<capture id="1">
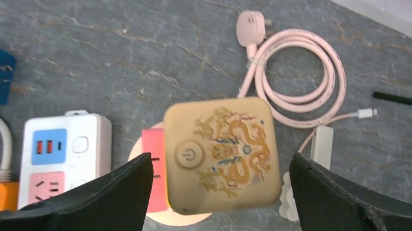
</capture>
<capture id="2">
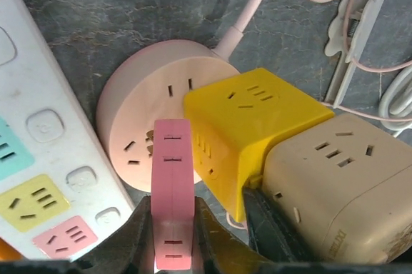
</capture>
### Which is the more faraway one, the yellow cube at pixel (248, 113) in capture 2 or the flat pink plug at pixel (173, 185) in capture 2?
I think the yellow cube.

